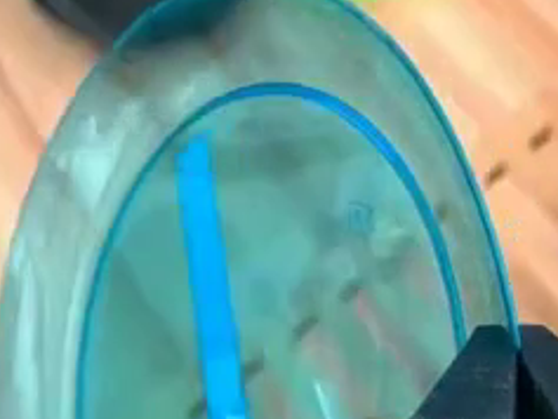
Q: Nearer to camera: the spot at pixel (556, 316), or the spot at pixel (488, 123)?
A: The spot at pixel (556, 316)
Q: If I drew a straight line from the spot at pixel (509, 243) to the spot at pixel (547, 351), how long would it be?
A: 0.241 m
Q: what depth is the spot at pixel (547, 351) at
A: 0.090 m
